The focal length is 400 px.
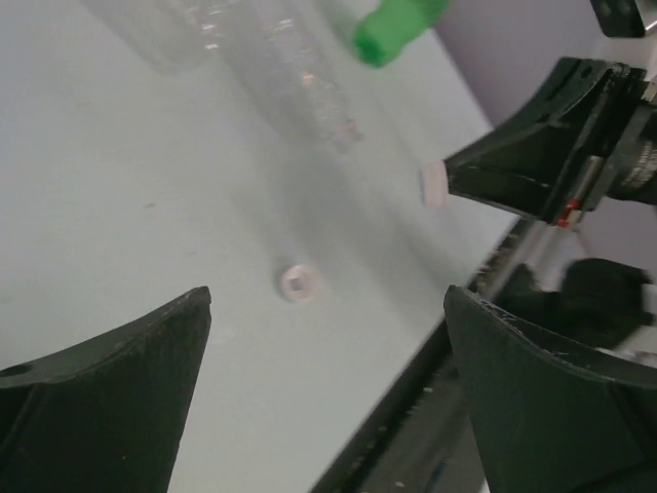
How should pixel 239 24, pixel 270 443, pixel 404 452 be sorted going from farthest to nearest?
pixel 239 24, pixel 404 452, pixel 270 443

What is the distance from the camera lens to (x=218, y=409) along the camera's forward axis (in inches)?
11.15

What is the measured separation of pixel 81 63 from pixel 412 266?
0.346 meters

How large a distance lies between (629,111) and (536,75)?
0.455 m

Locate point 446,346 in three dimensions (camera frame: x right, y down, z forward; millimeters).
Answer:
(125, 107, 439)

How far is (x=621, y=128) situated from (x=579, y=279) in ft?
0.714

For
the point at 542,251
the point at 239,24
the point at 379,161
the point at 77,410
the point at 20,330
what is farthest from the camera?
the point at 542,251

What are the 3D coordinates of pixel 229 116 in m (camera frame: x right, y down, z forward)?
(-0.091, -0.118, 0.356)

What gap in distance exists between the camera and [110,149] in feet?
0.950

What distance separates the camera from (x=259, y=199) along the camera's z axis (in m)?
0.350

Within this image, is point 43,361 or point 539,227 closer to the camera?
point 43,361

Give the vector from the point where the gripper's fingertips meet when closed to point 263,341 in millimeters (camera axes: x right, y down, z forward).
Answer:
(-52, 55, 167)

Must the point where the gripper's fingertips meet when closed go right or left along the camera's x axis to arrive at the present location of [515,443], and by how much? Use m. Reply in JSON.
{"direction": "right", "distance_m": 0.045}

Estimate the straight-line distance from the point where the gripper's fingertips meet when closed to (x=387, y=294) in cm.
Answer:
26.5

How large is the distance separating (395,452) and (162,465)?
0.296 meters

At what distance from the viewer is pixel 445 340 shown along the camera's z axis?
17.42 inches

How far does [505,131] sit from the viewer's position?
25.8cm

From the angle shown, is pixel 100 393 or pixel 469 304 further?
pixel 469 304

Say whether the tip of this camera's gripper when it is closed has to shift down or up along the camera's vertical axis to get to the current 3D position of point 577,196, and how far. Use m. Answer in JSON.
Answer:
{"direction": "up", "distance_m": 0.051}

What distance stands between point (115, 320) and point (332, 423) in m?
0.186

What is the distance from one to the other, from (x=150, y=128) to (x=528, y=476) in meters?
0.324

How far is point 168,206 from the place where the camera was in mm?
303

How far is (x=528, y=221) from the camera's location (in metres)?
0.629

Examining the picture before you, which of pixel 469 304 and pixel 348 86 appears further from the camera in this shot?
pixel 348 86

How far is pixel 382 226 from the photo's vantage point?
16.84 inches

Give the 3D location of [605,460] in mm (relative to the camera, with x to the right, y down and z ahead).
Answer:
(45, 35, 65)

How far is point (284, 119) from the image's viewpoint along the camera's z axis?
0.392m
